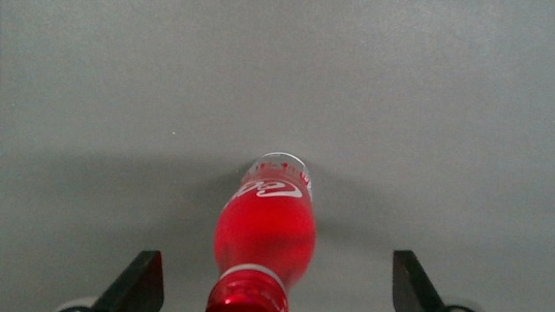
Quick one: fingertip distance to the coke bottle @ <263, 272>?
Distance from the fingertips to the coke bottle @ <263, 272>: 2.1 cm.
